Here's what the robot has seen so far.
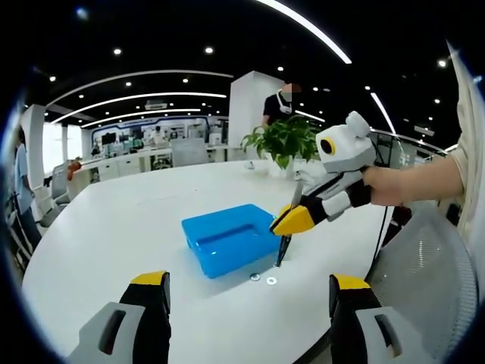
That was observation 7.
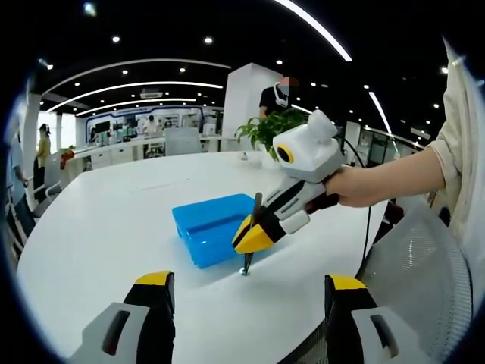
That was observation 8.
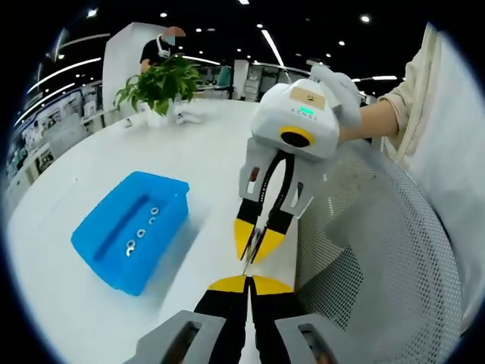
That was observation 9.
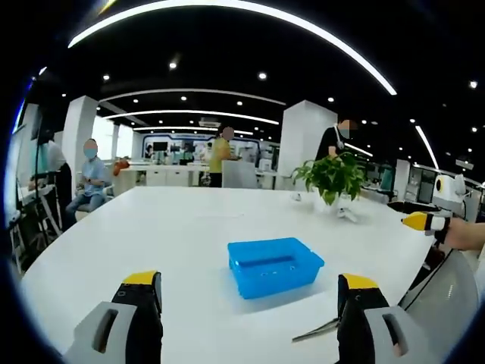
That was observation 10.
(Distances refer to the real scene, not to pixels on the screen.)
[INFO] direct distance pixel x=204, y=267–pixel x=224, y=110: 489.8 cm
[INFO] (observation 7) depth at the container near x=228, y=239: 31.8 cm
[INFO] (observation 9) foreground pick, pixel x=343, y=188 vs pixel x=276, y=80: Pixel x=343, y=188
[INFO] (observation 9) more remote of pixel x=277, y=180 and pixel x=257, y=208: Pixel x=277, y=180
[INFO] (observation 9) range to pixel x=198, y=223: 22.8 cm
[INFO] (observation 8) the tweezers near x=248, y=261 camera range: 21.1 cm
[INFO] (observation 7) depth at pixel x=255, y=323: 15.4 cm
